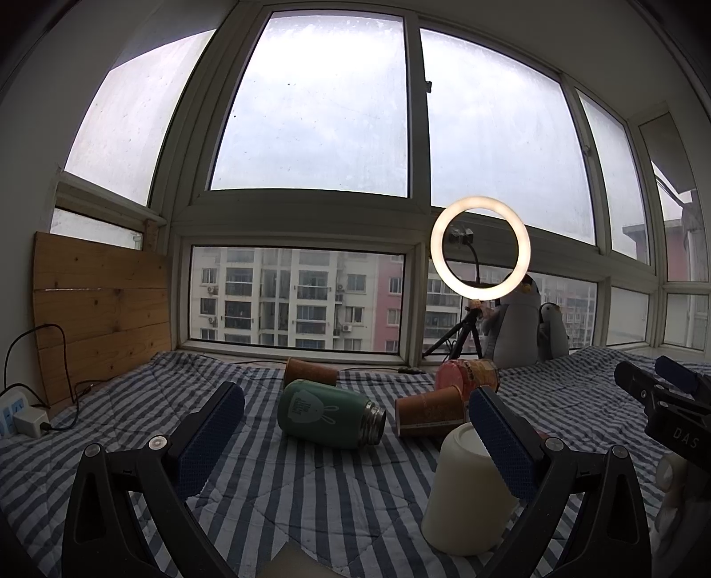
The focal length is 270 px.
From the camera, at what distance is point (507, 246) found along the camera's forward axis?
71.5 cm

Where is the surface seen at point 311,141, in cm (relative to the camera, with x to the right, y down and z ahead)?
(-13.2, -47.2, 68.9)

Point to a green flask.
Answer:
[329, 413]

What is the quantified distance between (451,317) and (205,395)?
674 millimetres

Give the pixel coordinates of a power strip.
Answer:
(11, 409)

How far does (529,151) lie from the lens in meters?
0.788

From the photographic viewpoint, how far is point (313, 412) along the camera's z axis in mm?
293

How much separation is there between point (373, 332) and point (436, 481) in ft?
2.049

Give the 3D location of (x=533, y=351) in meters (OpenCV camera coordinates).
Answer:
(0.513, 0.137, 0.667)

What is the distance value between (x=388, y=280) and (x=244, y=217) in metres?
0.439

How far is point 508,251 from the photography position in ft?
2.360

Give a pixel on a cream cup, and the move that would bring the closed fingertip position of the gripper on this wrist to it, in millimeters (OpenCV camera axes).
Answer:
(467, 494), offset (71, 88, 3)

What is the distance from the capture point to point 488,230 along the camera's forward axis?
70.1 centimetres

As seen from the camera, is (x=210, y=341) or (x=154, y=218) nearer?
(x=154, y=218)

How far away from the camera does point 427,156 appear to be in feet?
2.312

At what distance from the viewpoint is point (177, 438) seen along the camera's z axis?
0.214 ft

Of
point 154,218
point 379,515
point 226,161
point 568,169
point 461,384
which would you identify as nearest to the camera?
point 379,515

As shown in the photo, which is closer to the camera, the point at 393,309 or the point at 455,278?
the point at 455,278

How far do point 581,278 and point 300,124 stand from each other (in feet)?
3.754

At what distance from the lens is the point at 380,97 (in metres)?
0.695
